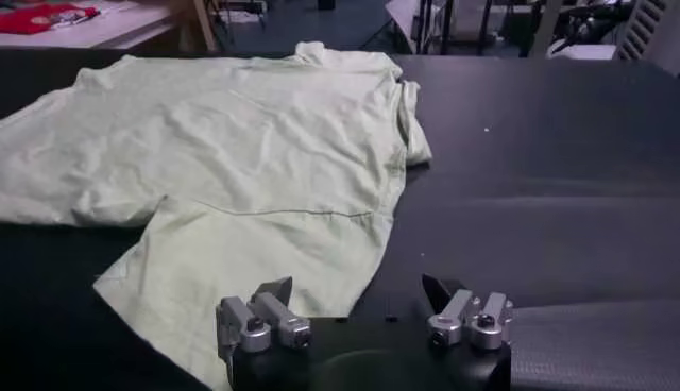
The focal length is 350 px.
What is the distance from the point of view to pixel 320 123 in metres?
0.433

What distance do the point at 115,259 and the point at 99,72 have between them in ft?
1.580

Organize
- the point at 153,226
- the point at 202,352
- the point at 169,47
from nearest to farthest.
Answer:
the point at 202,352, the point at 153,226, the point at 169,47

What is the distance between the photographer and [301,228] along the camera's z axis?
0.955ft

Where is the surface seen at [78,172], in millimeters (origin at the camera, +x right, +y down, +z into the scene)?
(-276, -30, 362)

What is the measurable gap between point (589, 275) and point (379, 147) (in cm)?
22.0

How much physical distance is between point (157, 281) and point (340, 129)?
0.263m

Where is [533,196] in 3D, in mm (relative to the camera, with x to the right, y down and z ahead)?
(178, -5, 323)

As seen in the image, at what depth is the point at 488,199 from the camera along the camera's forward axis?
1.054 feet

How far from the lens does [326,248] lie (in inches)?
10.85

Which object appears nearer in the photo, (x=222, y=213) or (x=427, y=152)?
(x=222, y=213)

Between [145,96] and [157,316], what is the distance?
430 mm

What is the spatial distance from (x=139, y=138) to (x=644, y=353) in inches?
19.99

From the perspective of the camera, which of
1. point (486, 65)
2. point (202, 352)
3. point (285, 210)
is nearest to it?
point (202, 352)

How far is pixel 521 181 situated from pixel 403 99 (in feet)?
0.612

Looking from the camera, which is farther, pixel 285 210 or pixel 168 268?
pixel 285 210

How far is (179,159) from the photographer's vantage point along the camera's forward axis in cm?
38.1

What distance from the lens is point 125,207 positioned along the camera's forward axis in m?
0.303

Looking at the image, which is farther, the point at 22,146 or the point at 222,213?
the point at 22,146

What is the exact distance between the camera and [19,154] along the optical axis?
1.304 feet

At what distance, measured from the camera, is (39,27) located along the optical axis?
0.884 meters

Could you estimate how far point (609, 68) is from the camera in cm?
55.2

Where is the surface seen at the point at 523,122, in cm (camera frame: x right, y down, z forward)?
(22.4, -9.7, 43.0)
